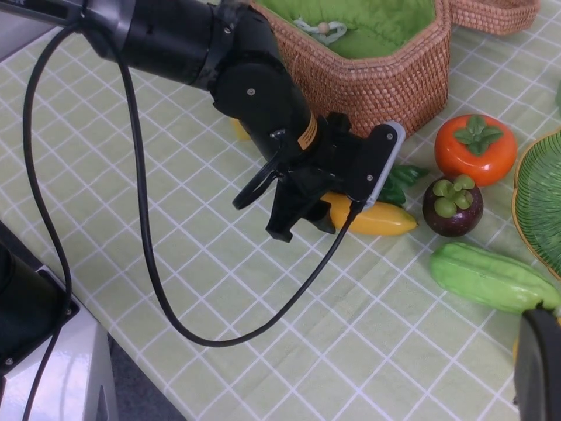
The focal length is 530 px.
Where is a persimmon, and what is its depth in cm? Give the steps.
Pixel: (475, 141)
Edges: (435, 136), (515, 160)
Size in pixels = √((515 - 435)² + (160 - 136)²) = 84 px
Real size ≈ 8.7 cm
Depth = focal length × real size / size in pixels = 530 × 8.7 / 84 = 54.9 cm
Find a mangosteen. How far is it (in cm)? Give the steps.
Pixel: (452, 197)
Edges: (422, 210), (483, 202)
Size in pixels = √((483 - 422)² + (210 - 202)²) = 62 px
Real size ≈ 6.1 cm
Depth = focal length × real size / size in pixels = 530 × 6.1 / 62 = 52.1 cm
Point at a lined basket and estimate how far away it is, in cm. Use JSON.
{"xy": [387, 88], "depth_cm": 55.5}
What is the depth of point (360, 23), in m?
0.713
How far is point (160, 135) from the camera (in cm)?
70.3
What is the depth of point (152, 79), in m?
0.769
